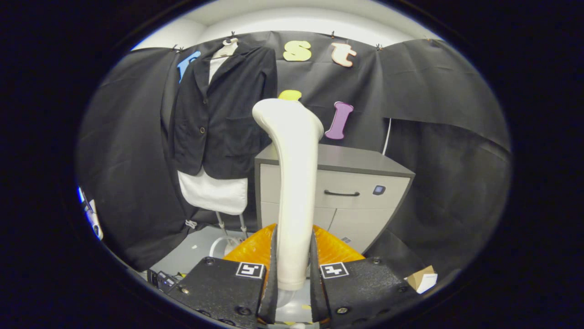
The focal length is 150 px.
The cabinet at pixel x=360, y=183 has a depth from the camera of 42 centimetres.
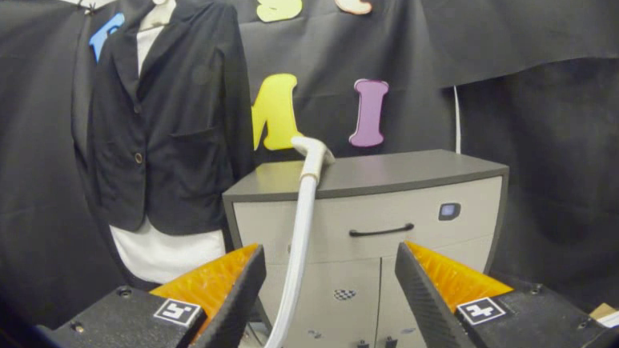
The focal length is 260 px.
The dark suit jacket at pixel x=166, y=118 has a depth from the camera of 47 centimetres.
